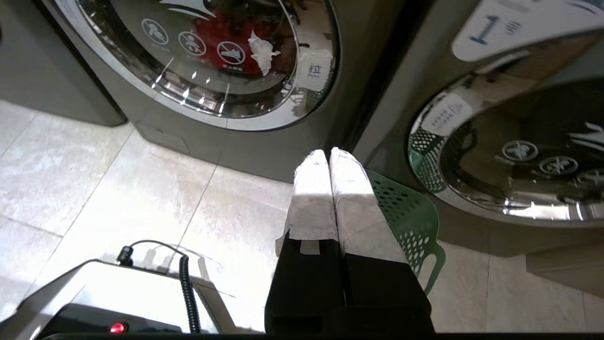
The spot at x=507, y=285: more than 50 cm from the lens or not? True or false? true
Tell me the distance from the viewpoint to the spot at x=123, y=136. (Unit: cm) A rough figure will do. 110 cm
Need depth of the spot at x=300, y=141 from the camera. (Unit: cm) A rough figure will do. 81 cm
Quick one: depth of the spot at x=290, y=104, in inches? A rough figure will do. 26 in
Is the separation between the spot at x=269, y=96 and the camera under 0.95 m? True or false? true
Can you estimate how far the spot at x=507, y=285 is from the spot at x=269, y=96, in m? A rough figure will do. 1.02 m
